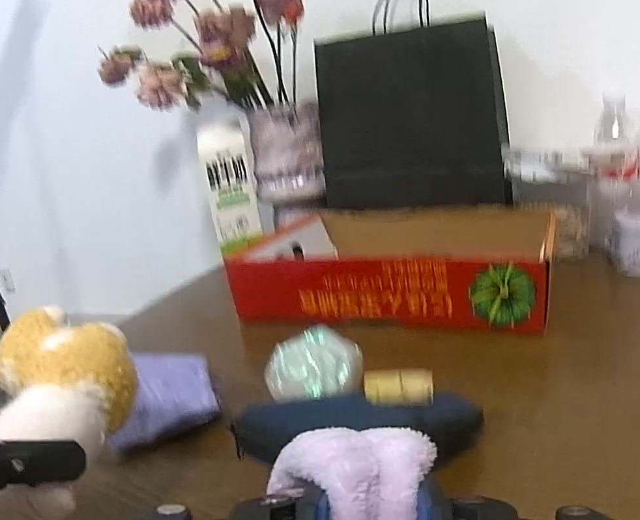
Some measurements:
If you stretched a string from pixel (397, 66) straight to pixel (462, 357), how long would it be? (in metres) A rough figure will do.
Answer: 0.42 metres.
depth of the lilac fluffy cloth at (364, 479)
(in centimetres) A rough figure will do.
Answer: 11 centimetres.
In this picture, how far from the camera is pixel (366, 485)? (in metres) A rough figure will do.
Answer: 0.11 metres.
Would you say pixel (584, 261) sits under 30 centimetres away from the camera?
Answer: No.
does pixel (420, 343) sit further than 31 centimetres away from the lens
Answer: Yes.
